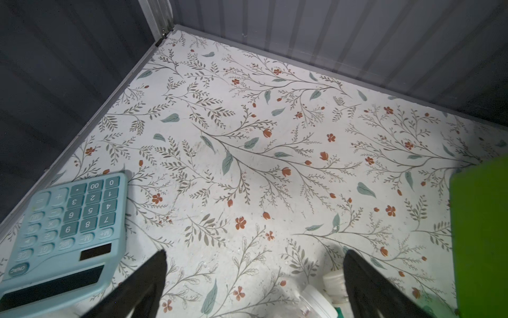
From the end effector fingertips to the blue calculator it is 250 mm.
